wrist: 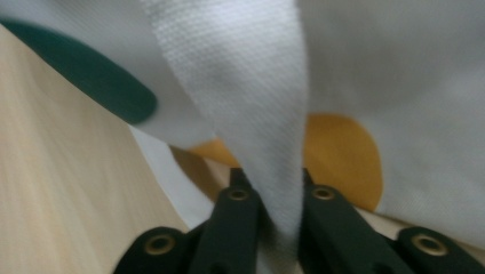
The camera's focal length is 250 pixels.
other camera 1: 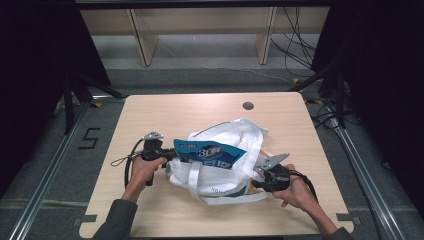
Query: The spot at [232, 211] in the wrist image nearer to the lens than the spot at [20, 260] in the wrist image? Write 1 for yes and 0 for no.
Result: 1
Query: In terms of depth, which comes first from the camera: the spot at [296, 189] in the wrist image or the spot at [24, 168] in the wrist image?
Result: spot at [296, 189] in the wrist image
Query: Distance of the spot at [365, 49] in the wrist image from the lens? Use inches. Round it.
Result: 5
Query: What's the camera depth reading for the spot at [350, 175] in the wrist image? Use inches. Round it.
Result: 5
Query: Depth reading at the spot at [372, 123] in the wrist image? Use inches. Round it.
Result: 5
